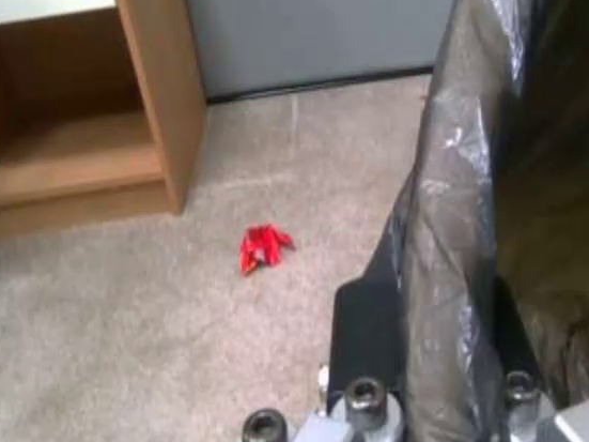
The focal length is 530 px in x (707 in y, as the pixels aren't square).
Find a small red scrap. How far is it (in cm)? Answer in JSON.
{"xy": [263, 241], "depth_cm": 84.2}
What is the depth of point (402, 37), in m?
1.182
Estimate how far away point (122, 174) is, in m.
0.911
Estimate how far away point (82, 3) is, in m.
0.756
